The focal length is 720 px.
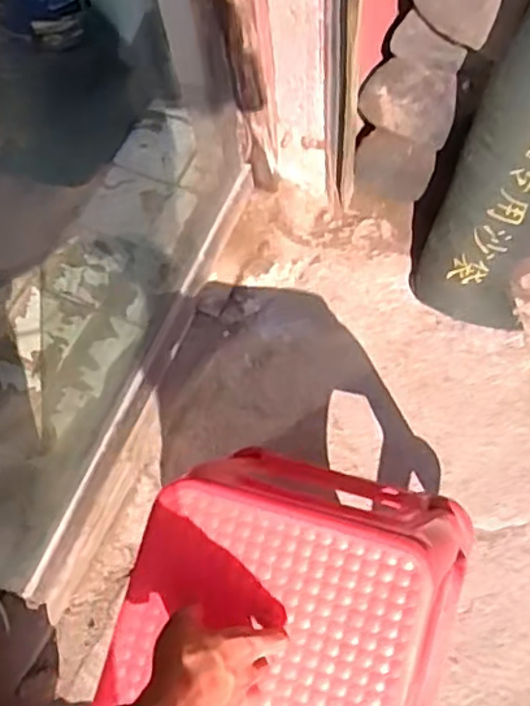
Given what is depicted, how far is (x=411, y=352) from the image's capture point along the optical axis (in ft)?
4.073

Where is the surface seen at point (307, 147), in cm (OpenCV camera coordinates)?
(7.2, -34.7, 122.6)

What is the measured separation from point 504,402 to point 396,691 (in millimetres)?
709

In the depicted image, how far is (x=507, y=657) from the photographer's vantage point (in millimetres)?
1056

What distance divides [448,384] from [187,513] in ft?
2.272

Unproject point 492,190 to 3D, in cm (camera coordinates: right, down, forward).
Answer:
(34.6, -24.7, 109.3)

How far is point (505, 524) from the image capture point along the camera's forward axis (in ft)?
3.702

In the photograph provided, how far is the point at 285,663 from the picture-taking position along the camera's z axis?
2.009ft

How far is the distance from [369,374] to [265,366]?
178 millimetres

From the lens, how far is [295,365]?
4.061 ft

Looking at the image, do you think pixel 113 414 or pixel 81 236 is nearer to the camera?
pixel 113 414

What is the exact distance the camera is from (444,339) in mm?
1243

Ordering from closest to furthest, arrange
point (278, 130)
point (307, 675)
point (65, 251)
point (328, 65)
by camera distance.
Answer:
point (307, 675), point (328, 65), point (278, 130), point (65, 251)

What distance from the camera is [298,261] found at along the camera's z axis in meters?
1.298

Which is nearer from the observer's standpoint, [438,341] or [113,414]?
[113,414]

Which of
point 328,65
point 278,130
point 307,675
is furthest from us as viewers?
point 278,130

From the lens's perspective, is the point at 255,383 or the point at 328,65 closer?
the point at 328,65

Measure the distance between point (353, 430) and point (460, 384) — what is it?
200 mm

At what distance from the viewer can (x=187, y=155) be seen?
53.80 inches

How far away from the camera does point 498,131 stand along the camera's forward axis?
1.053 meters

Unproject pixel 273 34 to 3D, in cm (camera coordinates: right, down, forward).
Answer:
(1.2, -45.0, 103.3)

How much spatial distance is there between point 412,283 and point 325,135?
28.9 cm

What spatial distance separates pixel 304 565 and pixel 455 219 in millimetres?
716
